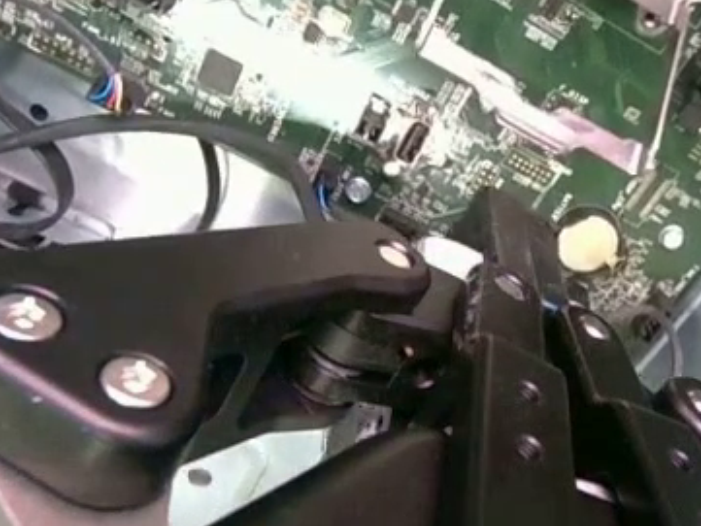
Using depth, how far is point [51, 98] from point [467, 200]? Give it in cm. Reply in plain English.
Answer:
A string stretched from point [51, 98] to point [467, 200] would measure 13.6 cm.
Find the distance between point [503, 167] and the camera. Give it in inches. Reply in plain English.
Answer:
Point [503, 167] sits 9.2 in from the camera.
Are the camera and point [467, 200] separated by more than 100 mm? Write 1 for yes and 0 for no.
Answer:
1
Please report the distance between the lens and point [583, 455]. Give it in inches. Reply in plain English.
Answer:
Point [583, 455] is at a depth of 4.0 in.
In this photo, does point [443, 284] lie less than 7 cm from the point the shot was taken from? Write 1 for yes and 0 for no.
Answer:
0
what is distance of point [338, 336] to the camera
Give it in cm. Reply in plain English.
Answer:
The estimated depth of point [338, 336] from the camera is 10.8 cm.
